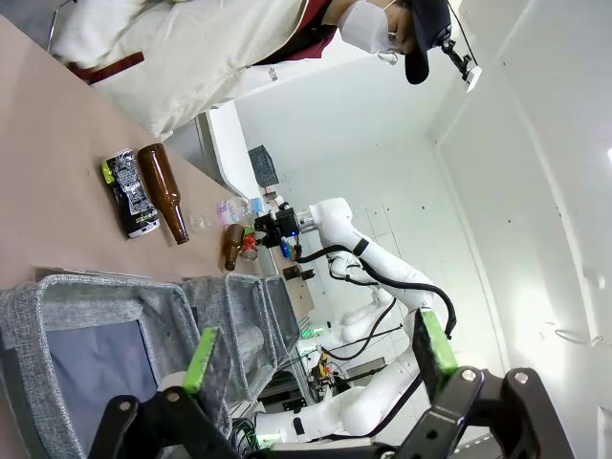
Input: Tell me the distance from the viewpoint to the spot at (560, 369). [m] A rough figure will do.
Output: 2.4 metres from the camera.
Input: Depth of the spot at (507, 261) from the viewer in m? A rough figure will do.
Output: Maybe 3.2 metres.
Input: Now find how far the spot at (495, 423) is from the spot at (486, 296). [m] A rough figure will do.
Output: About 4.2 metres, straight-line.
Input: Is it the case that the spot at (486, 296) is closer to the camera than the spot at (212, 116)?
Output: No.
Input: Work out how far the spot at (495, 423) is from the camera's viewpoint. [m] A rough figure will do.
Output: 0.1 metres from the camera.
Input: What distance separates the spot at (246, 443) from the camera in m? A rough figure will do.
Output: The spot at (246, 443) sits about 0.9 metres away.
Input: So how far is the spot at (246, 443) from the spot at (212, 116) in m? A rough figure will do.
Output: I'd say 1.2 metres.
